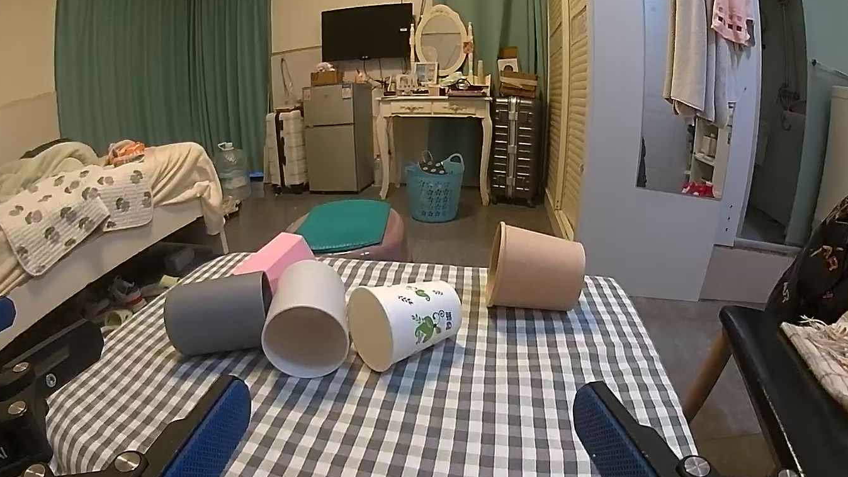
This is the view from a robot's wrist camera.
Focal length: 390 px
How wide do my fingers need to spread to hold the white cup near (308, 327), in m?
Roughly 0.064 m
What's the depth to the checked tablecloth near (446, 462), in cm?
Roughly 22.9 cm
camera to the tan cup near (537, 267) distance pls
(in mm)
Roughly 356 mm
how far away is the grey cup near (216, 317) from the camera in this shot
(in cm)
Roughly 31.1 cm
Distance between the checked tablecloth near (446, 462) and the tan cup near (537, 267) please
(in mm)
Roughly 204 mm
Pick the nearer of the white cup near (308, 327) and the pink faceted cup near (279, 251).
The white cup
